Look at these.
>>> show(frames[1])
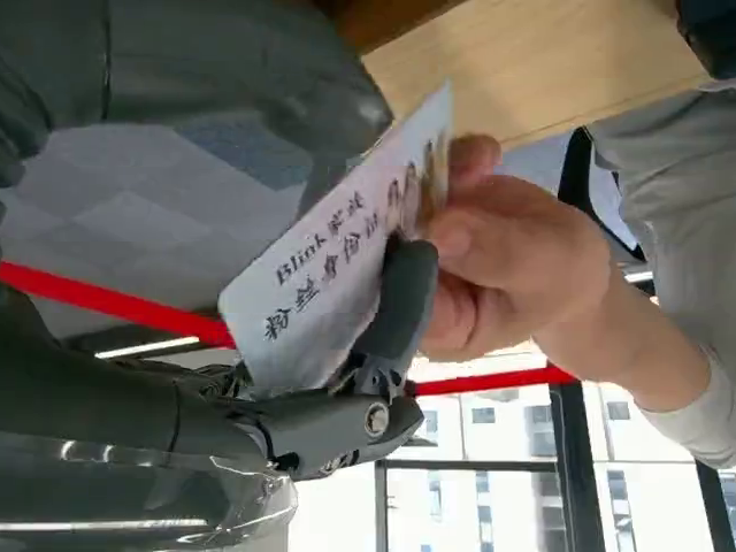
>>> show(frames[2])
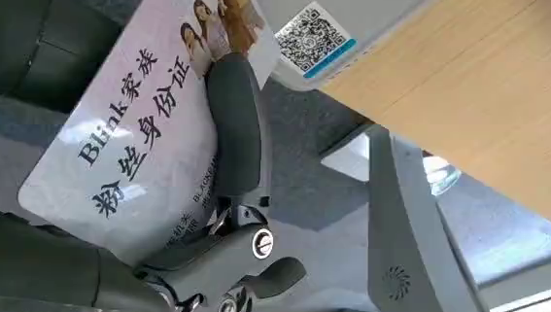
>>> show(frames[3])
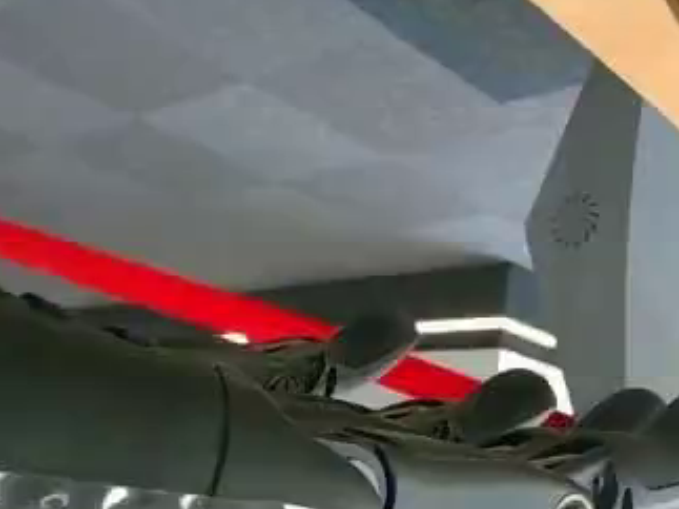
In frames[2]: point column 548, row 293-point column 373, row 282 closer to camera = Point column 373, row 282
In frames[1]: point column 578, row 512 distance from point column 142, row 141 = 10 ft
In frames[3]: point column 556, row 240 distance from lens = 5 ft
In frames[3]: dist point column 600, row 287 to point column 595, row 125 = 1 ft
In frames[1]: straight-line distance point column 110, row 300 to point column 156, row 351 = 12 ft
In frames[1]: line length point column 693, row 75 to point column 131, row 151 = 6 ft
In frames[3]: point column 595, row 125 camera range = 5 ft
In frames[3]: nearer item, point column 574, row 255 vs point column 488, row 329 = Point column 574, row 255
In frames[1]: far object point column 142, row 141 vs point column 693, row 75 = Point column 142, row 141
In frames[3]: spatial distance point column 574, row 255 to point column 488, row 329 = 7 ft
